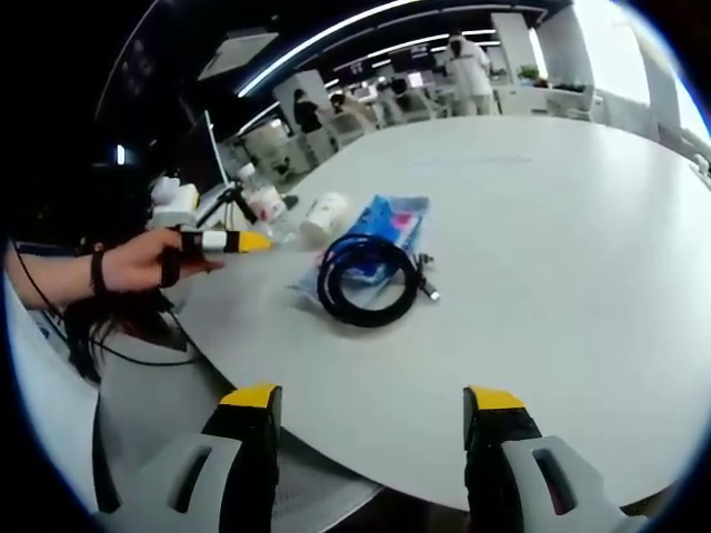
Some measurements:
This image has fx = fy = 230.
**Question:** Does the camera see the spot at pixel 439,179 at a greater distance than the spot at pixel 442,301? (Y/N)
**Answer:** Y

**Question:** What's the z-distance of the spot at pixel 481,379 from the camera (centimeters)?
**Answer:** 16.2

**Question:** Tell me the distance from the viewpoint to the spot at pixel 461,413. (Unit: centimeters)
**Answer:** 14.9

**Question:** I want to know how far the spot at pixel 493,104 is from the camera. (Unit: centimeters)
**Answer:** 191.6

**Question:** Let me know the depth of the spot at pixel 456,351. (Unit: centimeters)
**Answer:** 18.8

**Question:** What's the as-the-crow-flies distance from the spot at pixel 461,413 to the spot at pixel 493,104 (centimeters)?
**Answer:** 312.5

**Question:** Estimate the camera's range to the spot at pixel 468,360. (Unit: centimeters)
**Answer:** 17.8

